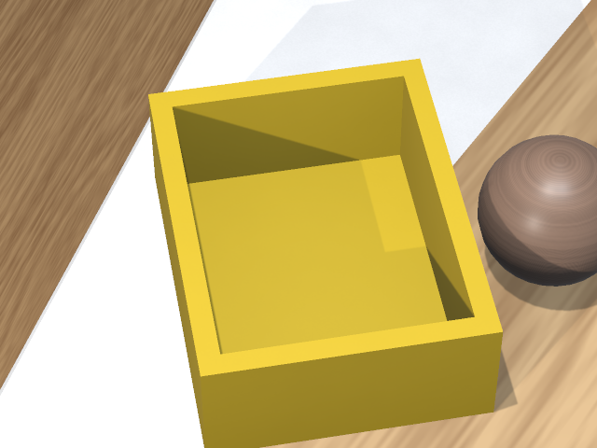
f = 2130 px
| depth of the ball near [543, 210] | 74.2 centimetres. |
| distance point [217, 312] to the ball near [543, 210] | 12.4 centimetres. |
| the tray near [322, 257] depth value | 78.7 centimetres. |
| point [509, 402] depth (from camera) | 74.8 centimetres. |
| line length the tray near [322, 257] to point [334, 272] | 0.8 centimetres. |
